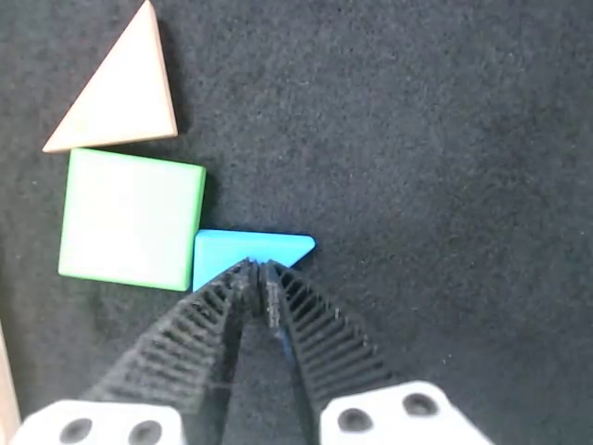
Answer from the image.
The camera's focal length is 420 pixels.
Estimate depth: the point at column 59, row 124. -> 0.124 meters
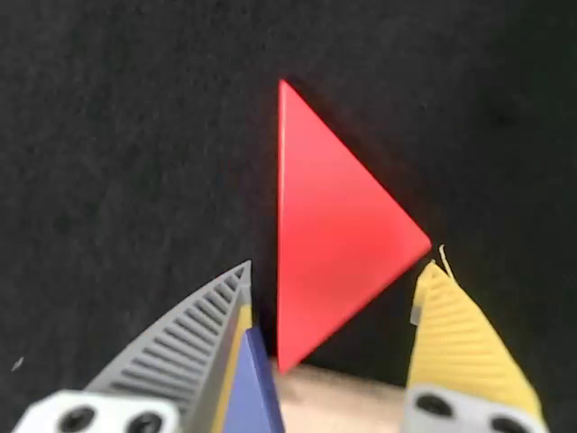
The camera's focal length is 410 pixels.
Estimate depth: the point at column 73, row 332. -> 0.138 meters
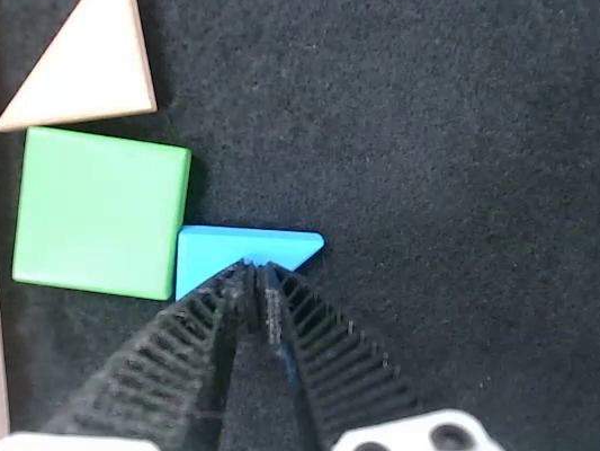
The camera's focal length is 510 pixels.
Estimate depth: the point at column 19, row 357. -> 0.133 meters
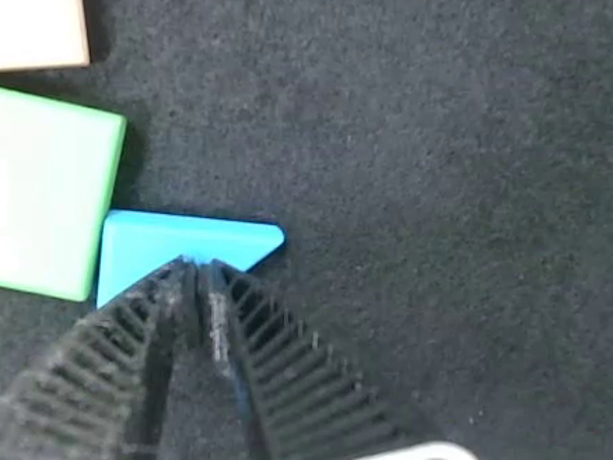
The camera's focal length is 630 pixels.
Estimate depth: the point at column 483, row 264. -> 0.140 meters
